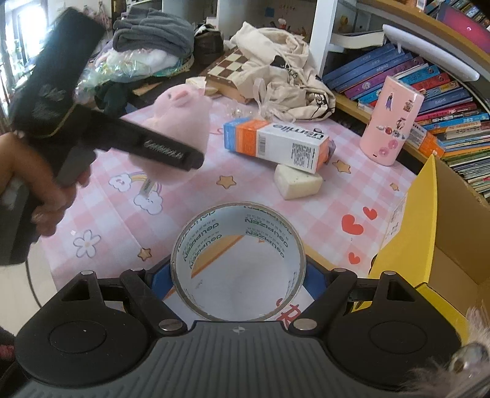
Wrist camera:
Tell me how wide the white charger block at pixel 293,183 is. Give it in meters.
0.038
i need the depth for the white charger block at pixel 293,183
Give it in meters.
0.276
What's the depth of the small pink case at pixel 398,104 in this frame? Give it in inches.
11.4
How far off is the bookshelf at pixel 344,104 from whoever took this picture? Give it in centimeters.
46.1
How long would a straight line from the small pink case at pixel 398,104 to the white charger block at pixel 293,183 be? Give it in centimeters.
25.3
